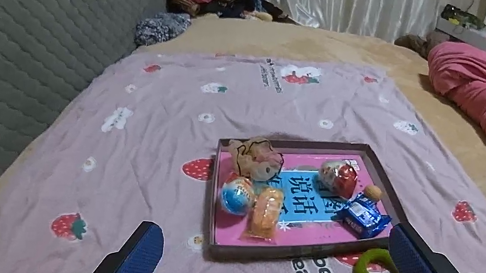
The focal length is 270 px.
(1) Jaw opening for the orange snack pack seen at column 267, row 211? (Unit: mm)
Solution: 42
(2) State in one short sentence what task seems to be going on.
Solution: A gripper seems to be sorting small items into or out of a shallow box.
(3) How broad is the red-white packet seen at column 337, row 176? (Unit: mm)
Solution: 68
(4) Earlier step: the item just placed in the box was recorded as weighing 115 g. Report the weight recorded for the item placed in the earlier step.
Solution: 115 g
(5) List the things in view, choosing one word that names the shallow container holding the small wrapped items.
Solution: box
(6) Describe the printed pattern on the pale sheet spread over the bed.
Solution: strawberries and small flowers
